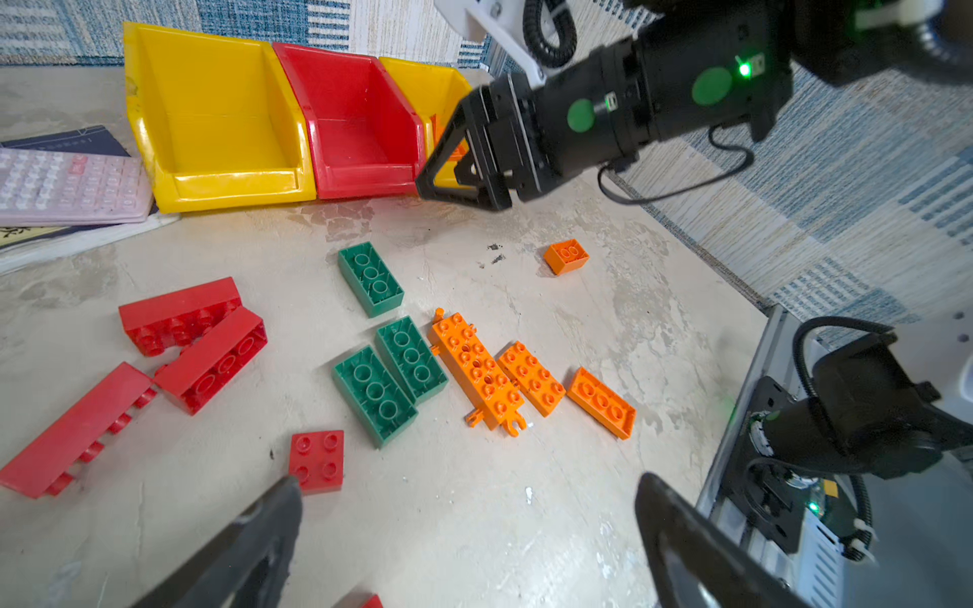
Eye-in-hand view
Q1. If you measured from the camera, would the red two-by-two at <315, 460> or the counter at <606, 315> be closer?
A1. The red two-by-two

